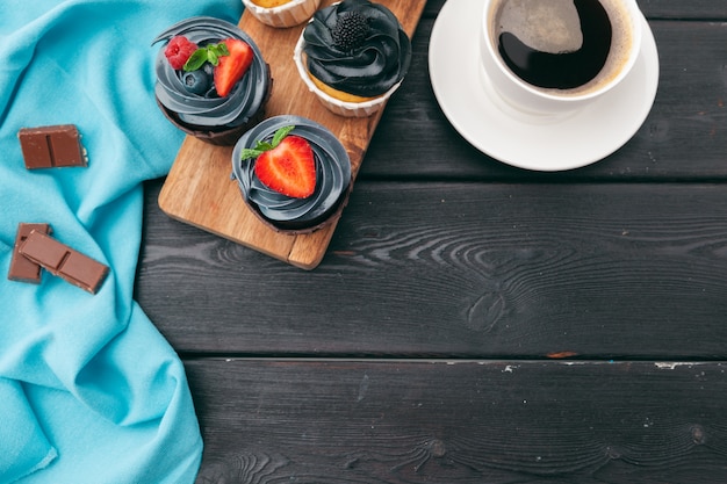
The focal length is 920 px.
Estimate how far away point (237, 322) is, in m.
0.580
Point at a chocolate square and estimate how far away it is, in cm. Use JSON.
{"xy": [51, 146], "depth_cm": 57.1}
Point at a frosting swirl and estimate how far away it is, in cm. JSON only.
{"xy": [324, 175], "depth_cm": 52.1}
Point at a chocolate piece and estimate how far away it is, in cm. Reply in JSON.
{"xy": [64, 261], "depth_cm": 56.5}
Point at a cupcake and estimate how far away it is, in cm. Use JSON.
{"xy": [210, 79], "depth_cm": 52.0}
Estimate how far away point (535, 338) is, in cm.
58.0
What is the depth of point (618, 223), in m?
0.586
